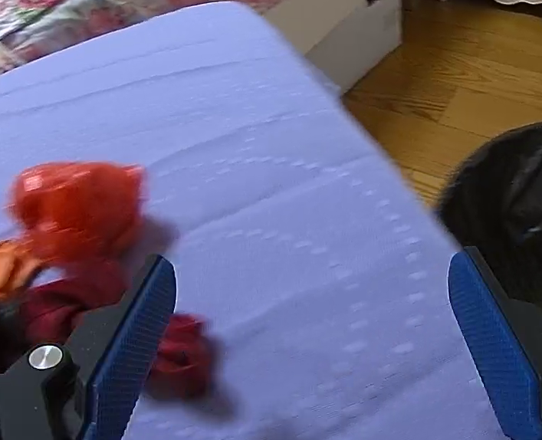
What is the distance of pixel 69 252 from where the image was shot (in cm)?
17.8

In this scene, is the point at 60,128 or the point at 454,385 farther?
the point at 60,128

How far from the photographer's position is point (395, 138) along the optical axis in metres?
1.137

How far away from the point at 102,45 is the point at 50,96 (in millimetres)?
72

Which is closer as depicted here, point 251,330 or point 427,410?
point 427,410

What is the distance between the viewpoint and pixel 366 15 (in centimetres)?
119.2

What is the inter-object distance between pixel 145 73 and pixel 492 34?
1.462 meters

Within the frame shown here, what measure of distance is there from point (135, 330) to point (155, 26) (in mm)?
326

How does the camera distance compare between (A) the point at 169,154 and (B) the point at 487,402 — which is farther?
(A) the point at 169,154

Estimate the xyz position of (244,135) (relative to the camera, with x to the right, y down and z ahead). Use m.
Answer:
(-0.014, -0.044, 0.241)

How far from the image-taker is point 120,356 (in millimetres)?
85

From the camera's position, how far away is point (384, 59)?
4.477 feet

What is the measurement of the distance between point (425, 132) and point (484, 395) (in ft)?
3.556

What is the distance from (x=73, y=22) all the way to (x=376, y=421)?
0.573 m

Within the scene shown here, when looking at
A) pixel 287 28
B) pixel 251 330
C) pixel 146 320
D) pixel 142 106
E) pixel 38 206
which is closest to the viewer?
pixel 146 320

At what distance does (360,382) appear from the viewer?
14.9 cm

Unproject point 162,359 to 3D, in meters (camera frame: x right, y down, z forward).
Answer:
(-0.035, 0.046, 0.147)

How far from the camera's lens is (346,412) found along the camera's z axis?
143 mm

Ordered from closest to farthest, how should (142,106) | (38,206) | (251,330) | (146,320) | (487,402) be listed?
1. (146,320)
2. (487,402)
3. (251,330)
4. (38,206)
5. (142,106)

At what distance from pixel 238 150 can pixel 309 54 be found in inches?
36.23

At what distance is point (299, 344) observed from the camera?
16.2 cm

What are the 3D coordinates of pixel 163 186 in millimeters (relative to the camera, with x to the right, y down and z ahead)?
(-52, -15, 226)

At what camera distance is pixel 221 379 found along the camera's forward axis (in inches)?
6.24
